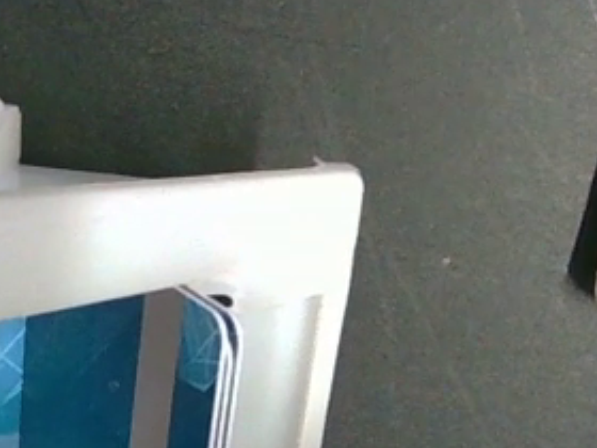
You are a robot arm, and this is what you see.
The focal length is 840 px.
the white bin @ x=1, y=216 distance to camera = 6.7 centimeters
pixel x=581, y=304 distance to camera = 14.6 centimeters
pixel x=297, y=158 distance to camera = 13.8 centimeters
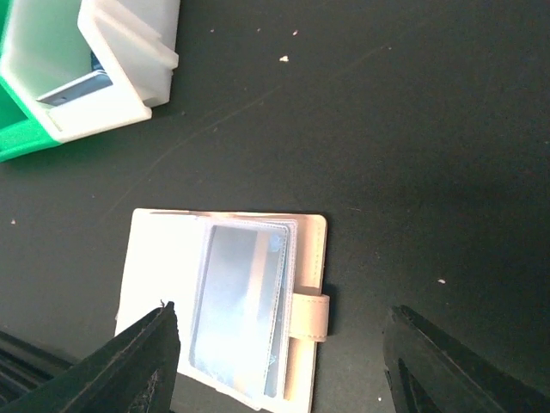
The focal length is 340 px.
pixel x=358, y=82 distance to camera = 18.6 centimeters
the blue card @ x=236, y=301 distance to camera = 18.8 centimeters
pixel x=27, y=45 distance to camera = 26.8 centimeters
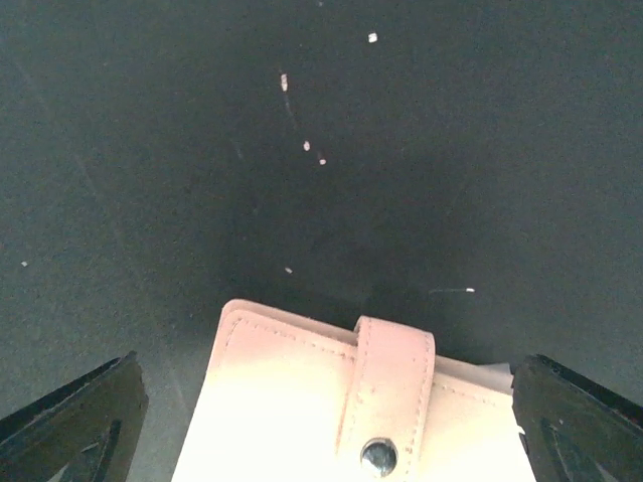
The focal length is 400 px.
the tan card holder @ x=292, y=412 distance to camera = 11.1 centimeters
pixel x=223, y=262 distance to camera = 12.4 centimeters
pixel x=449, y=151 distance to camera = 12.0 centimeters
